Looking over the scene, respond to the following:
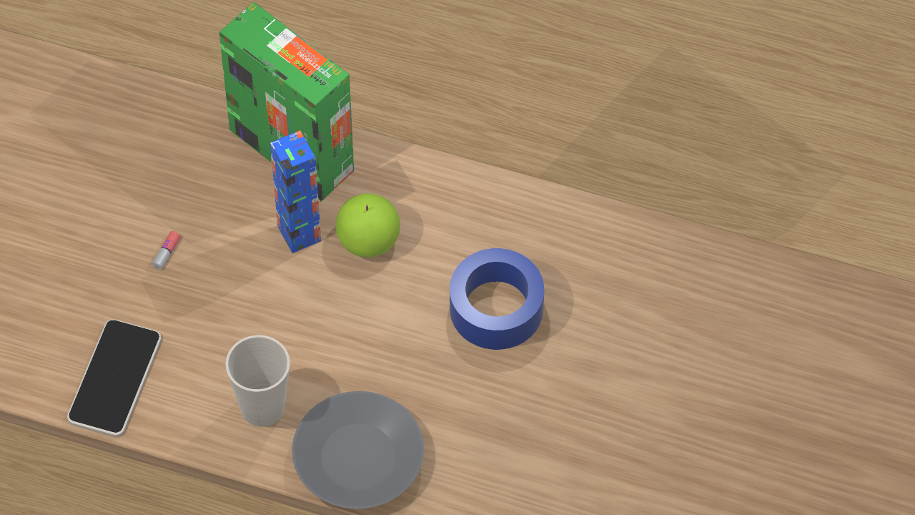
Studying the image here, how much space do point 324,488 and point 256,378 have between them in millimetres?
164

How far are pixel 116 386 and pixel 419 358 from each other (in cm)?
36.6

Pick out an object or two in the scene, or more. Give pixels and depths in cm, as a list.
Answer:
- phone (114, 378): 396.6 cm

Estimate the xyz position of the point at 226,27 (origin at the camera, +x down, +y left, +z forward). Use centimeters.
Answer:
(-27.5, 27.6, 396.8)

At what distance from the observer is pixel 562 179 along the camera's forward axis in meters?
5.19

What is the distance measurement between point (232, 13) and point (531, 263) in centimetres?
147.4

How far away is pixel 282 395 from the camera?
12.765 ft

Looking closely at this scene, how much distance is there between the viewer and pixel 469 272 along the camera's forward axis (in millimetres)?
3995

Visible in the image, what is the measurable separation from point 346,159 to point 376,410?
13.26 inches

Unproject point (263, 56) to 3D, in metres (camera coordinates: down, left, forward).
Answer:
(-0.239, 0.231, 3.947)

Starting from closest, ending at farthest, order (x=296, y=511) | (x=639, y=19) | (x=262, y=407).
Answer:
(x=262, y=407)
(x=296, y=511)
(x=639, y=19)

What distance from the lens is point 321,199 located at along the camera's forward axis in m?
4.10

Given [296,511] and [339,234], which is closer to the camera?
[339,234]

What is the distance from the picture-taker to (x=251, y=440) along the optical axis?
3.93m

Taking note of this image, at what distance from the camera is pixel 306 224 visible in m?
4.02

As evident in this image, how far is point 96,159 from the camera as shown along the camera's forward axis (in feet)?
13.56

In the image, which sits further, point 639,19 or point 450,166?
point 639,19

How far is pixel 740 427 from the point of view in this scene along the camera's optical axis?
394.3 centimetres
